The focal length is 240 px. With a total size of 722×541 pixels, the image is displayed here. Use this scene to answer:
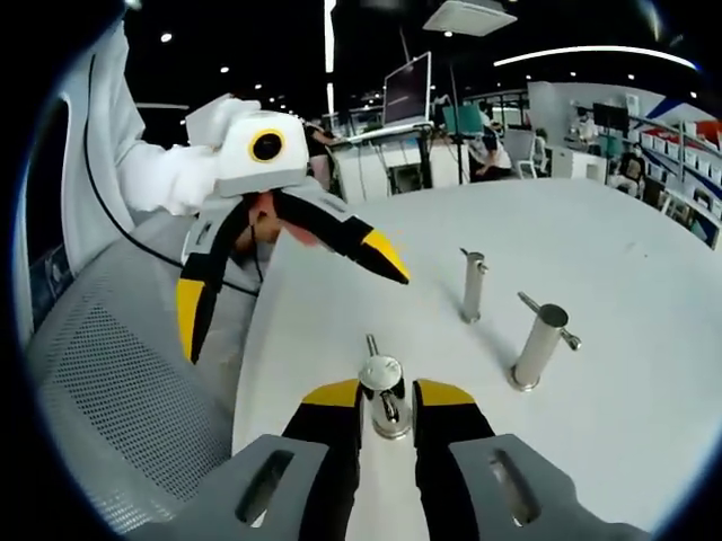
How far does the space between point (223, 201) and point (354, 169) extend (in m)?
1.976

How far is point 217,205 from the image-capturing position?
0.150 meters

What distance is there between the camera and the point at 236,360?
21.7cm

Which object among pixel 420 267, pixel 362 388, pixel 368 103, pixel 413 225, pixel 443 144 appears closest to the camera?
pixel 362 388

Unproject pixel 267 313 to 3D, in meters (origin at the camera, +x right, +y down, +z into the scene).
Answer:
(-0.121, 0.042, 0.251)

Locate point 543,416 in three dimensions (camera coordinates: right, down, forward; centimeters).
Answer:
(11.0, 9.2, 10.9)

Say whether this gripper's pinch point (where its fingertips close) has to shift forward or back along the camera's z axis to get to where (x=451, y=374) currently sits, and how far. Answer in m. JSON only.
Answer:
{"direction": "forward", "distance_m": 0.032}

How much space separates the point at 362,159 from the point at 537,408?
2.078 m

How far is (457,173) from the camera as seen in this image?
6.161 feet

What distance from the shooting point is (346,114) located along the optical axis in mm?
3867

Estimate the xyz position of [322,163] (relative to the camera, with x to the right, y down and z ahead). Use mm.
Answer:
(-759, -1617, 3117)

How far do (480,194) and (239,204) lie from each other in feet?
1.681

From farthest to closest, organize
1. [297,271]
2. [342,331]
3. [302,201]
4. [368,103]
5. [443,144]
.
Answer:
[368,103] > [443,144] > [297,271] > [342,331] > [302,201]

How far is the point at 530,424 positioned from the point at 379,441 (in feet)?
0.322

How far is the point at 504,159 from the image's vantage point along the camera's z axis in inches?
71.39

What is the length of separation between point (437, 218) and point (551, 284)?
238mm

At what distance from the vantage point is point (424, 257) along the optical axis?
30.0cm

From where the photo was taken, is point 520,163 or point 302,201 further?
point 520,163

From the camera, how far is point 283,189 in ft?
0.608

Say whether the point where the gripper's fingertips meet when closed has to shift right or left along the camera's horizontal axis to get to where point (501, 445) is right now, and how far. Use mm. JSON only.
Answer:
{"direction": "right", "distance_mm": 34}

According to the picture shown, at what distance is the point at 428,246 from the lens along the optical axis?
0.324 metres

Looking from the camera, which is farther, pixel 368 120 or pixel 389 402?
pixel 368 120

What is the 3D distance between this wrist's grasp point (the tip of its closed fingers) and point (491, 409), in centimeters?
7.6

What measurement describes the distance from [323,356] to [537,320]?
0.531ft

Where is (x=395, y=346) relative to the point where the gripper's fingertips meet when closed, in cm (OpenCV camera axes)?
(1.2, -0.5, 6.4)

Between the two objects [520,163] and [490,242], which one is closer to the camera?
[490,242]

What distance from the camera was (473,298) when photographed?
0.594 ft
